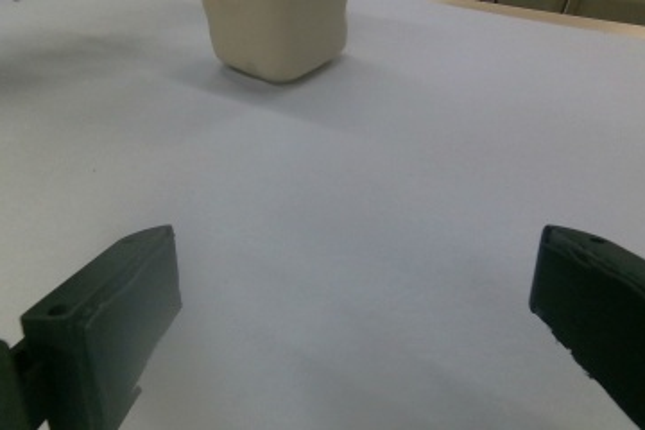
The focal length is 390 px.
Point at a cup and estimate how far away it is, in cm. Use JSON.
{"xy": [278, 36], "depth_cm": 23.8}
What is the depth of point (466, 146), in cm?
21.1
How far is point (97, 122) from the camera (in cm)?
24.1
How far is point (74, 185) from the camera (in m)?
0.198
